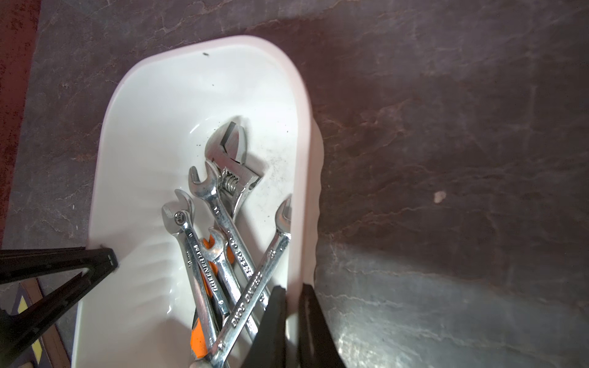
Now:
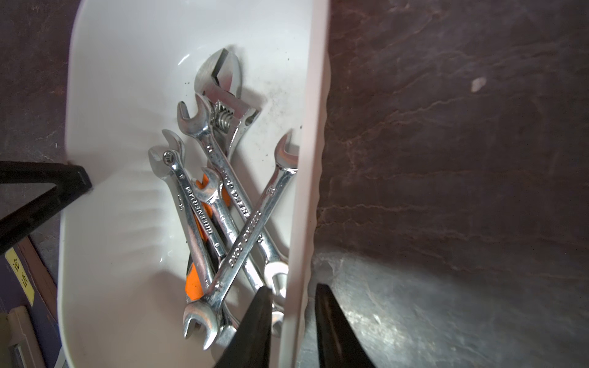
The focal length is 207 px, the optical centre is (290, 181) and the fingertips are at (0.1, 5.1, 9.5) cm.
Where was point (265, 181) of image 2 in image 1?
[266, 242]
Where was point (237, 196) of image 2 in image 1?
[241, 256]
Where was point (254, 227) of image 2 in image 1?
[255, 288]
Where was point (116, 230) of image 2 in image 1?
[129, 286]
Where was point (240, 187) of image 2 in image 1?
[244, 247]
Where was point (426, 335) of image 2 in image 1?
out of view
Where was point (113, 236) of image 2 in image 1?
[126, 293]
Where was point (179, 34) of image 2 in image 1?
[191, 110]
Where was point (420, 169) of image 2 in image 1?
[394, 268]
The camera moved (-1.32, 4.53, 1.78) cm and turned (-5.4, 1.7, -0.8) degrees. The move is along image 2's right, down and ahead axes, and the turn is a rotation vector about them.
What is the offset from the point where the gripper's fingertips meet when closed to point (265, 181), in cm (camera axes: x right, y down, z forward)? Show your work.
In image 1: (266, 242)
Lens distortion: small, but non-square pixels can throw off triangulation
Depth by eye ≈ 15.3 cm
Right of the camera = (x - centre x) · depth / focal length = (265 - 290) · 15.3 / 207 = -1.8 cm
Down from the camera = (y - centre y) · depth / focal length = (181 - 181) · 15.3 / 207 = 0.0 cm
Offset = (right, down, depth) - fingertips = (-1.8, 0.0, 15.3) - (0.1, 5.1, 9.5) = (-1.9, -5.1, 5.8) cm
Would closing now pinch that exact spot? no
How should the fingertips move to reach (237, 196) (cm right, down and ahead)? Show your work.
In image 1: (241, 256)
Lens distortion: small, but non-square pixels can throw off triangulation
Depth by eye ≈ 15.1 cm
Right of the camera = (x - centre x) · depth / focal length = (237 - 290) · 15.1 / 207 = -3.9 cm
Down from the camera = (y - centre y) · depth / focal length = (196 - 181) · 15.1 / 207 = 1.1 cm
Offset = (right, down, depth) - fingertips = (-3.9, 1.1, 15.1) - (0.1, 5.1, 9.5) = (-4.0, -4.0, 5.6) cm
Would closing now pinch that exact spot? no
